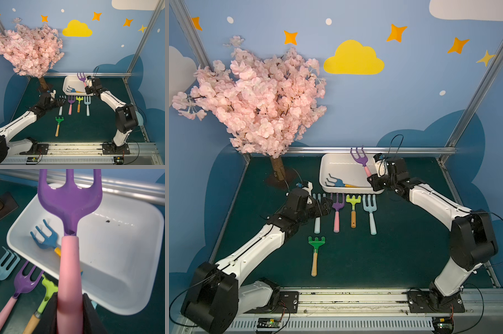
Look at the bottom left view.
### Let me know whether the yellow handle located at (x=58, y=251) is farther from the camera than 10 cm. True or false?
True

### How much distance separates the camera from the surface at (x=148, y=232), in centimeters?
25.5 cm

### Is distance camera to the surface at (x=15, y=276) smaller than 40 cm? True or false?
True

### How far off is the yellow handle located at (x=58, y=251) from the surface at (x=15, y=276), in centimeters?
14.7 cm

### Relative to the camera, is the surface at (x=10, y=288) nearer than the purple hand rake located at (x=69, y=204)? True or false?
False

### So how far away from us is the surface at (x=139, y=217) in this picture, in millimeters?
281 mm

